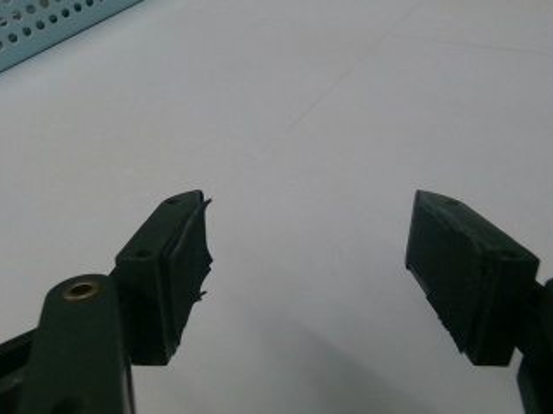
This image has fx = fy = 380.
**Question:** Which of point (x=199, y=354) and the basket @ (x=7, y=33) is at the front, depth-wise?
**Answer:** point (x=199, y=354)

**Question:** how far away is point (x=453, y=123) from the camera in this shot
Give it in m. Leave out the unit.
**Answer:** 0.208

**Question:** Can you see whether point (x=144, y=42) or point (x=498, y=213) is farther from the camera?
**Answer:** point (x=144, y=42)

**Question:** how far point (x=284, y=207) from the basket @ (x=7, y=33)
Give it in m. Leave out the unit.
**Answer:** 0.350

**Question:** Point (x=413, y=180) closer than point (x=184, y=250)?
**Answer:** no

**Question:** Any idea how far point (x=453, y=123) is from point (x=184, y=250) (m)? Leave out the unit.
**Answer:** 0.183

